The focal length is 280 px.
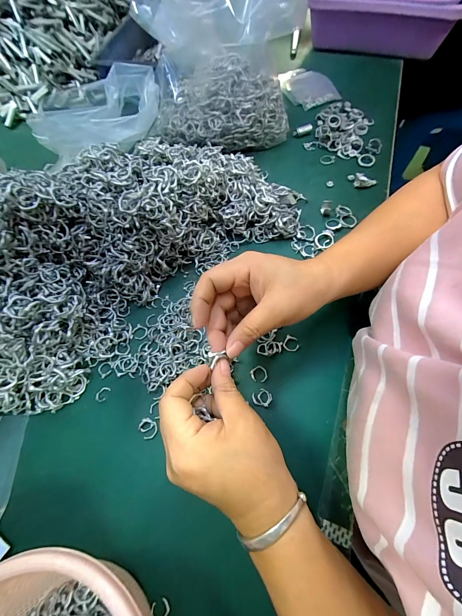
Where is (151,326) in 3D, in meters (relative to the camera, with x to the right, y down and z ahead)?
(-0.094, 0.022, 0.334)

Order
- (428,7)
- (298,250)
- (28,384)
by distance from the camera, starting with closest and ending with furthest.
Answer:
(28,384) → (298,250) → (428,7)

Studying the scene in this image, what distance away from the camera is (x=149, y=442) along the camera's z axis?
0.908ft

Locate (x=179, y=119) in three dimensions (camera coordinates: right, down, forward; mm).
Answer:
(-84, -306, 457)

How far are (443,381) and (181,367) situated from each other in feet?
0.755

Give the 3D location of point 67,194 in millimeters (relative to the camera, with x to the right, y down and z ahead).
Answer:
(-177, -123, 304)

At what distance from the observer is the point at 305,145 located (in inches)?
18.37

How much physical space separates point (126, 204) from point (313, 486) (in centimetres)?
33.0

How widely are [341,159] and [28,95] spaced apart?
61.9 centimetres

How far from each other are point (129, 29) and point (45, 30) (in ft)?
0.536

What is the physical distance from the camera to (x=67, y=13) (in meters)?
0.573

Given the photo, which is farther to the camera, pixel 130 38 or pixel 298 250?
pixel 130 38

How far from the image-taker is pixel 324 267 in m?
0.241

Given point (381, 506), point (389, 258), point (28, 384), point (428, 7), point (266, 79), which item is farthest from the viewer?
point (428, 7)

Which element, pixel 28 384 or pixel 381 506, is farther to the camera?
pixel 28 384

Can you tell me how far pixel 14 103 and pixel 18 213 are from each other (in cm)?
47.5

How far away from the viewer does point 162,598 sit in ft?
0.729

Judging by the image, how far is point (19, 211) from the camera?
27.4 centimetres

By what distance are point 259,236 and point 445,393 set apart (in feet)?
0.946

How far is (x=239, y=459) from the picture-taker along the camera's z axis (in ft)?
0.567

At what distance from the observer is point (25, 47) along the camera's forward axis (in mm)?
566

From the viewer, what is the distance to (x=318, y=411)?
281mm

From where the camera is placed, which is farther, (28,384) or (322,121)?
(322,121)
